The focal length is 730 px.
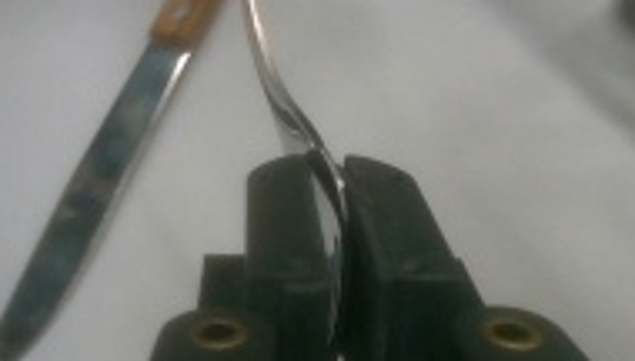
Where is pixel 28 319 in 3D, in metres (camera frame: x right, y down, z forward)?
(-0.071, 0.034, 0.175)

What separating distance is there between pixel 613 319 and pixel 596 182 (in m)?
0.035

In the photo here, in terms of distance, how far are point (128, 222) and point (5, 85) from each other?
6.4 cm

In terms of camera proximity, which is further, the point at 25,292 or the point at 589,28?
the point at 589,28

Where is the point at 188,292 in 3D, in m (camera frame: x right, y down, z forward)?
(-0.032, 0.027, 0.177)

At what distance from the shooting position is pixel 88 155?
19.3 cm

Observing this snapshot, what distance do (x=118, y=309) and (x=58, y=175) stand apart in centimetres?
4.4

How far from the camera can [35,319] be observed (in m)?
0.175

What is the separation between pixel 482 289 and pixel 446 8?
0.282ft

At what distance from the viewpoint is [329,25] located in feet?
0.704

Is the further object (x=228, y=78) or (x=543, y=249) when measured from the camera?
(x=228, y=78)

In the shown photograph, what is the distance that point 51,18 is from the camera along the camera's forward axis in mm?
223

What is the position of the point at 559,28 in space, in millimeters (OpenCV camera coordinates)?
(68, -43, 209)

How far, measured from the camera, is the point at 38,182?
0.640 feet

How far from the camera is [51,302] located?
177 millimetres

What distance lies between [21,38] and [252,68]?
75 millimetres

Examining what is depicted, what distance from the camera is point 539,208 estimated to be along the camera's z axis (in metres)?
0.183

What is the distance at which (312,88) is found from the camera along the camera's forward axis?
0.204 meters

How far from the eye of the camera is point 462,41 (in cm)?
20.9

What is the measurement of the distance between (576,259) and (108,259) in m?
0.114
